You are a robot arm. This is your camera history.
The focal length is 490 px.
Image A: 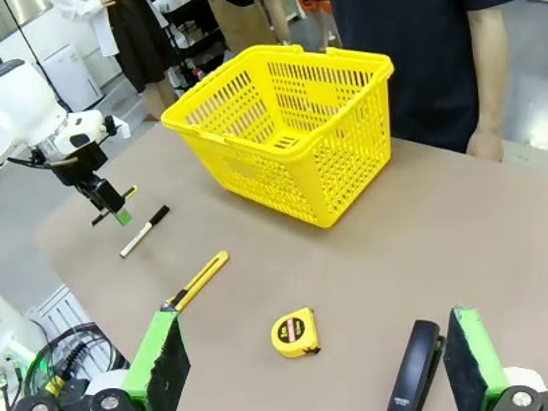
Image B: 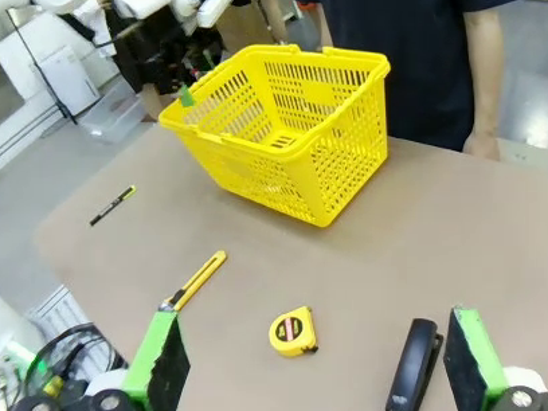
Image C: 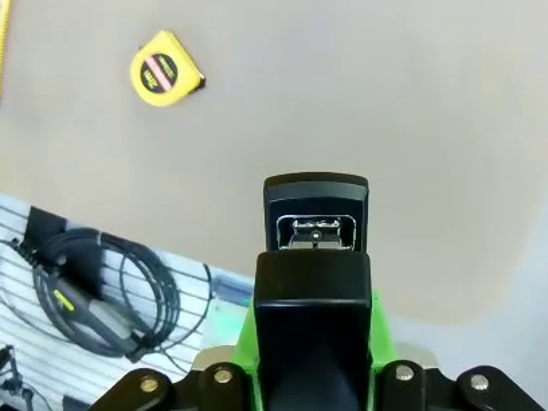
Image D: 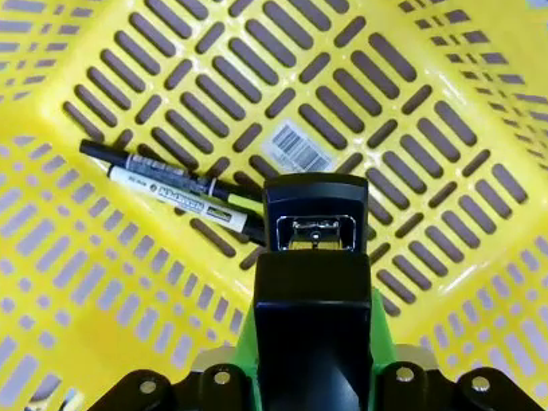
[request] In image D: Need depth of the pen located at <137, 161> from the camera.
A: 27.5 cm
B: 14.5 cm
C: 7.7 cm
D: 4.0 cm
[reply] A
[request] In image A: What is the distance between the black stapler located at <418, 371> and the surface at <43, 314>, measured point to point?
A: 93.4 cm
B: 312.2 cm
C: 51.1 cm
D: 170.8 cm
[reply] A
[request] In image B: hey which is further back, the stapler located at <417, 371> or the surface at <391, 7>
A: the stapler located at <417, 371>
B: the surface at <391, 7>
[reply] B
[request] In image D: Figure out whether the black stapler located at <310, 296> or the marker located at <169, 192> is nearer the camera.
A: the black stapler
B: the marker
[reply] A
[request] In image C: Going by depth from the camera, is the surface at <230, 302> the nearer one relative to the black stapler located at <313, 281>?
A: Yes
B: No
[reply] B
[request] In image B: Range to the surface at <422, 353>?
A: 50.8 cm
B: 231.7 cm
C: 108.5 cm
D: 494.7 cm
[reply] A
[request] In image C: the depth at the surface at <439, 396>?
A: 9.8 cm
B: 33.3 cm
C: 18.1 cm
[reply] A
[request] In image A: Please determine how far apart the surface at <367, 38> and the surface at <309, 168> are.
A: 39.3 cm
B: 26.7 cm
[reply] A
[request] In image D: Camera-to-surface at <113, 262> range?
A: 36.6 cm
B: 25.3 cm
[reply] B
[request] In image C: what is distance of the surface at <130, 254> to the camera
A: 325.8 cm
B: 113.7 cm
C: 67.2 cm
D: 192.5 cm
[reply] C
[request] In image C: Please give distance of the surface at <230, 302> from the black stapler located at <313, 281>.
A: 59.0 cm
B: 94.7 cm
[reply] A
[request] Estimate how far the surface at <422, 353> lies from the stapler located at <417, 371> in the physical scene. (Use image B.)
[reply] 2.1 cm
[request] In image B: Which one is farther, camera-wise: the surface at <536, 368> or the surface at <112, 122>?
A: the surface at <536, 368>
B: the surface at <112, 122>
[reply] B
